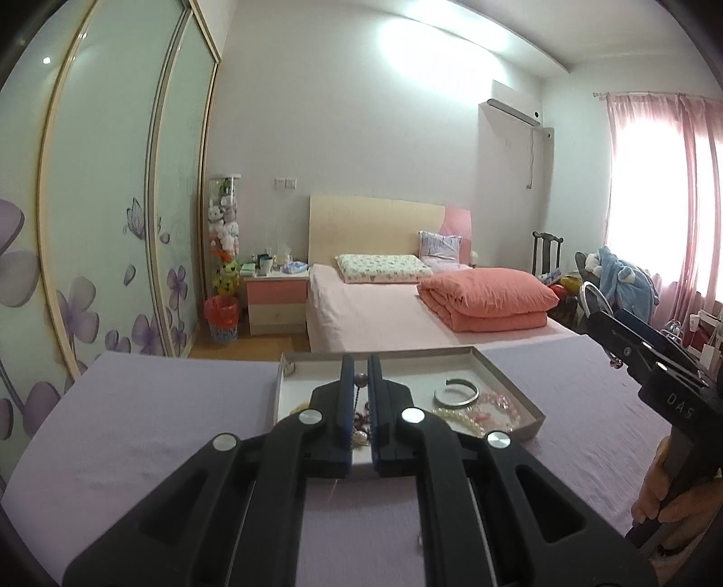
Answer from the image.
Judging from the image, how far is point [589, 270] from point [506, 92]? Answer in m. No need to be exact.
Approximately 1.9 meters.

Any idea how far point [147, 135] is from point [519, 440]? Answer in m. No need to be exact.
Roughly 1.7 meters.

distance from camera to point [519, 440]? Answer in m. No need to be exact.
Point [519, 440] sits about 0.3 meters away.

